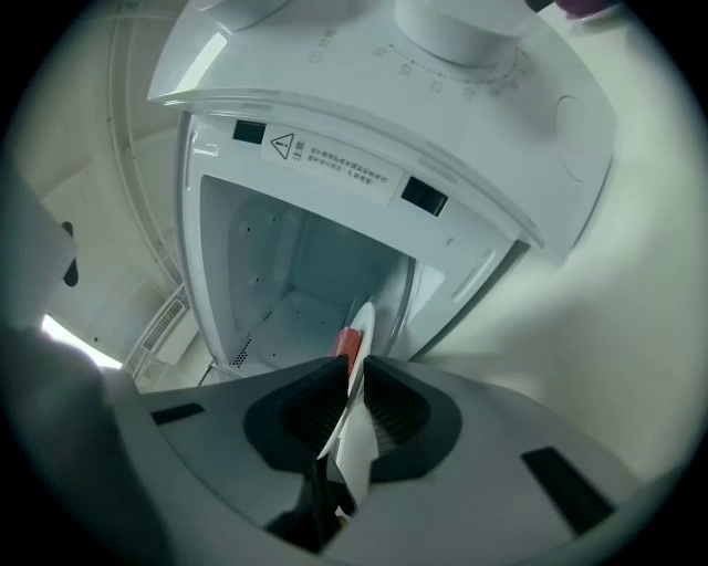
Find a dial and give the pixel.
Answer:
(454,34)

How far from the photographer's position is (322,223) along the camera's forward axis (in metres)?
0.341

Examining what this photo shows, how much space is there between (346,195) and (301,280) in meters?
0.367

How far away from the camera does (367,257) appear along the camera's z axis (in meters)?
0.368

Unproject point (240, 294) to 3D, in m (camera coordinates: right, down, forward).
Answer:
(-0.171, 0.029, 0.219)

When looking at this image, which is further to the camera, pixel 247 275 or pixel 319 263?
pixel 319 263

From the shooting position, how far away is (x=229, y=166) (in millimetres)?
75

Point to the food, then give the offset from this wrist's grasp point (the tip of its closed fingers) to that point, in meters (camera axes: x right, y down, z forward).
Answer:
(349, 344), offset (0.000, 0.012, 0.043)

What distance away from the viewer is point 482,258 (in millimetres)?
88

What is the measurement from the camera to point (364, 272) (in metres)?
0.388

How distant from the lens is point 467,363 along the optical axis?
10.4cm

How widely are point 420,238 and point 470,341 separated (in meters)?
0.092

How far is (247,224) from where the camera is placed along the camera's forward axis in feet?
0.589

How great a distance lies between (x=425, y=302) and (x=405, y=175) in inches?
3.19

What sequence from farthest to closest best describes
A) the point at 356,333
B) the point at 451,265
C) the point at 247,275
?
the point at 247,275 → the point at 356,333 → the point at 451,265

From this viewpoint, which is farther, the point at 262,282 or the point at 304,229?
the point at 304,229

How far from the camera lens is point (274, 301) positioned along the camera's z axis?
0.360m

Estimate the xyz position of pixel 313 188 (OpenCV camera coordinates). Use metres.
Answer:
(-0.022, -0.045, 0.081)

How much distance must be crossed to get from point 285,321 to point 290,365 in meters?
0.106
